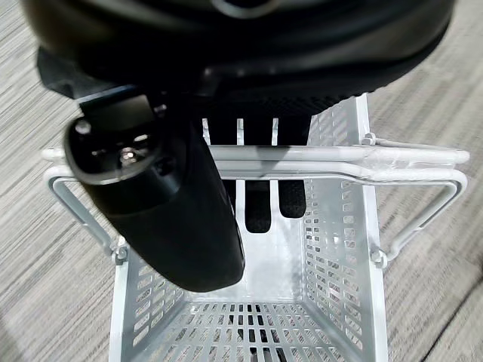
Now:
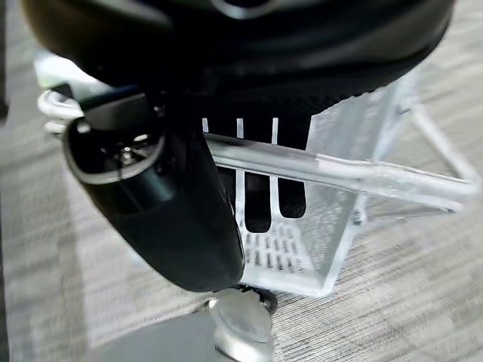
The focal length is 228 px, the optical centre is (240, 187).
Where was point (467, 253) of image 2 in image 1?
hidden
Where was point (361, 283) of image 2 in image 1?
hidden
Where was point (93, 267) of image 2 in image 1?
[32, 324]
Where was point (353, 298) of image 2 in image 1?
hidden
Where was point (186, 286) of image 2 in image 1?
on the gripper
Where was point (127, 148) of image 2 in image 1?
on the gripper
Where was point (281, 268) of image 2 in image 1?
hidden
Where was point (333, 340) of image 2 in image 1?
hidden
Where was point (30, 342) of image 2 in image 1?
out of view
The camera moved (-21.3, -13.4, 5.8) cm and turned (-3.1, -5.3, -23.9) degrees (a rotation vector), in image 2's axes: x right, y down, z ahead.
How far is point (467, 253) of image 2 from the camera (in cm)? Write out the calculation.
Match in image 1: hidden, so can't triangulate
Depth by eye ≈ 57.7 cm
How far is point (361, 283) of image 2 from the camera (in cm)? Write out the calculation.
Match in image 1: hidden, so can't triangulate
Depth by eye ≈ 58.0 cm
